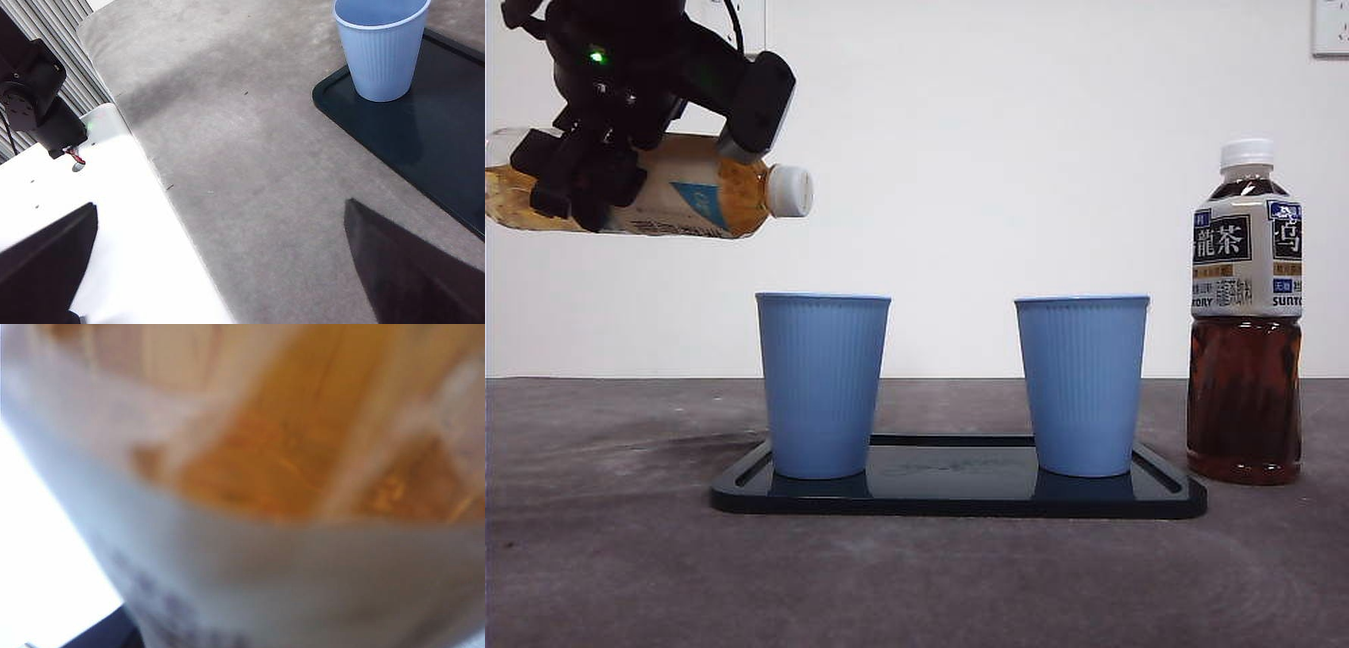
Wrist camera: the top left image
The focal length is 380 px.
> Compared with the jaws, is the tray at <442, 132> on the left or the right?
Right
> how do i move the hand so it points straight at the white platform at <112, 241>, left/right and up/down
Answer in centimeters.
Left 11.6cm / down 19.8cm
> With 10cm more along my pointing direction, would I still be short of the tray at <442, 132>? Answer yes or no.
Yes
